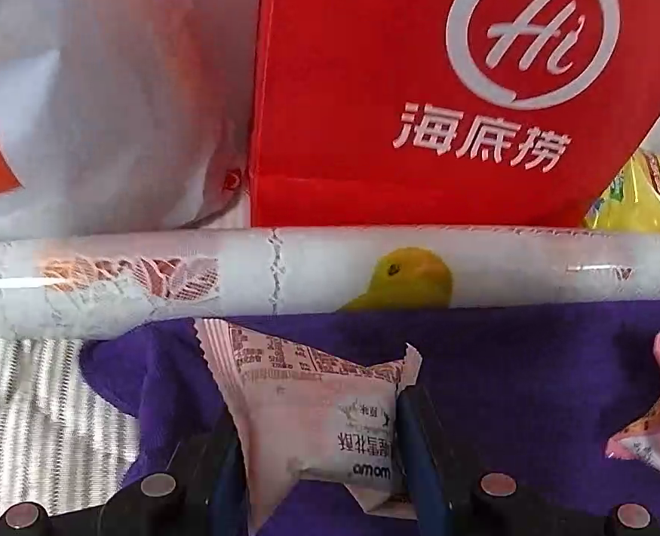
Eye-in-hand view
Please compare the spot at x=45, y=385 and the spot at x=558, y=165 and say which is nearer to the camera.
the spot at x=45, y=385
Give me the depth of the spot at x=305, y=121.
about 0.200 m
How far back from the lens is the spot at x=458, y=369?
about 0.224 m
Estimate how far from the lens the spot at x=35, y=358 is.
about 0.197 m
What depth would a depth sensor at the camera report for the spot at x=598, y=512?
about 0.191 m
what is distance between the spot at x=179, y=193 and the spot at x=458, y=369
about 0.167 m
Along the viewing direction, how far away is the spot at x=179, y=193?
about 0.224 m
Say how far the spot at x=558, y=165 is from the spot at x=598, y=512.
about 0.191 m
